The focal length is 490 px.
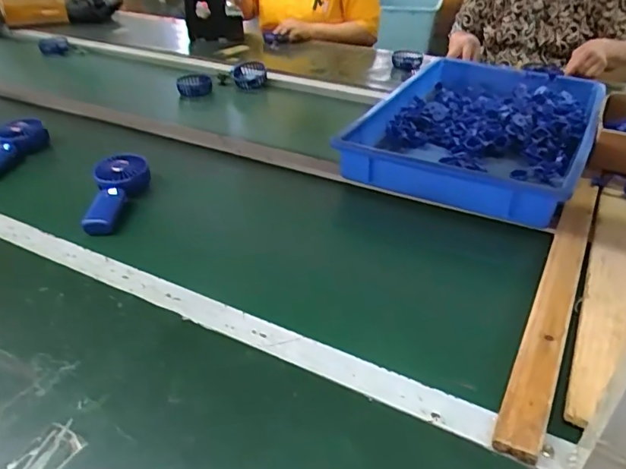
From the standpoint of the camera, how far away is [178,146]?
42.25 inches

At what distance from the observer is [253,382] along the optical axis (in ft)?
1.686

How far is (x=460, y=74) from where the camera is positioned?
1.234 m

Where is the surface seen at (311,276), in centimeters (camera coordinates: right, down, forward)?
(-0.4, 8.9, 103.6)

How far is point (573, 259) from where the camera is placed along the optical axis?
651 millimetres

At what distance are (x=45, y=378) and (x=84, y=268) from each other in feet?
0.644

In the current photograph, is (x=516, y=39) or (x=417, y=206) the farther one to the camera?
(x=516, y=39)

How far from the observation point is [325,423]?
471 millimetres

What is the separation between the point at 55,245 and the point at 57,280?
93mm

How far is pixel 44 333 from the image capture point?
0.595 metres

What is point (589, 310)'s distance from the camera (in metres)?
0.585

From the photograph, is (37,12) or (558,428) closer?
(558,428)

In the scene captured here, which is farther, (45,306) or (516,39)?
(516,39)

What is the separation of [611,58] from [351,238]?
3.233ft

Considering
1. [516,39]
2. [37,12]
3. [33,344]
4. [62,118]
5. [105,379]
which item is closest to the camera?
[105,379]

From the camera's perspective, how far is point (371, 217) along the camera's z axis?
0.922 meters

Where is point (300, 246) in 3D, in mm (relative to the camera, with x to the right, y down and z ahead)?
(-26, 24, 1016)

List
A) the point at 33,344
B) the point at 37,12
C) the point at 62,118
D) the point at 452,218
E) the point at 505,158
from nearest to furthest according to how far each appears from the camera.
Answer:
the point at 33,344, the point at 452,218, the point at 505,158, the point at 62,118, the point at 37,12

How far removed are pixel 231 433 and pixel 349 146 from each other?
493 mm

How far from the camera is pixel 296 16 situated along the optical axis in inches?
71.63

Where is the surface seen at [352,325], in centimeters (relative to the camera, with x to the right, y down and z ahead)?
(8.5, 19.3, 104.8)

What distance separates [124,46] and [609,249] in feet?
5.030

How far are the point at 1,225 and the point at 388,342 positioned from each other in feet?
2.438
